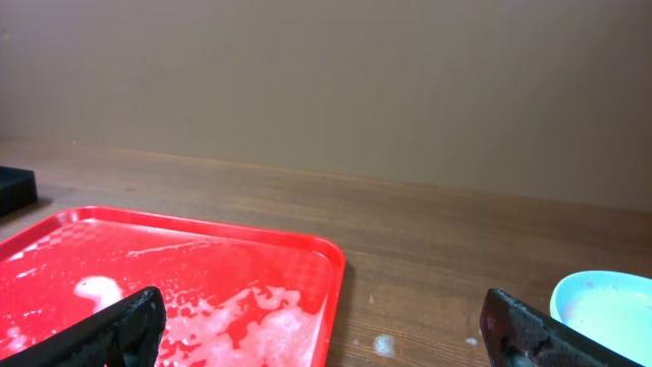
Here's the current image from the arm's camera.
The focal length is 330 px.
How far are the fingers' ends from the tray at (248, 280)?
Estimated at 293 millimeters.
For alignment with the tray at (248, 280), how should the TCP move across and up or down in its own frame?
It's 85 millimeters to the left and 180 millimeters down in the gripper's frame.
